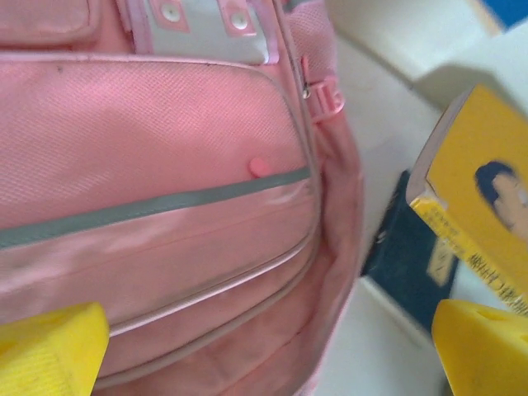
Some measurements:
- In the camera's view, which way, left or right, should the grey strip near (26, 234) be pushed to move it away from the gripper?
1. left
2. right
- 1
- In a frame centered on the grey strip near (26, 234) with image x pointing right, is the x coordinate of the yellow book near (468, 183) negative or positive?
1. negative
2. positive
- 2
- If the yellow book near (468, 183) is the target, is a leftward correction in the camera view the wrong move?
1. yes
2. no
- 1
